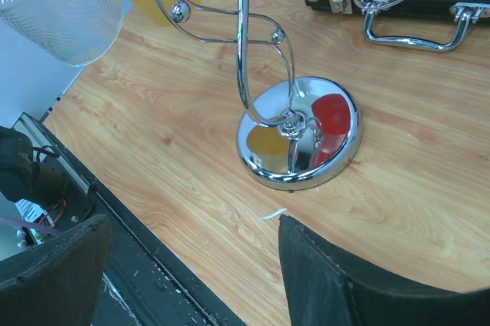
Q1. In this image, how far are the gripper's fingertips from the case handle at (x=468, y=17)?
A1. Around 36.8 cm, I'd say.

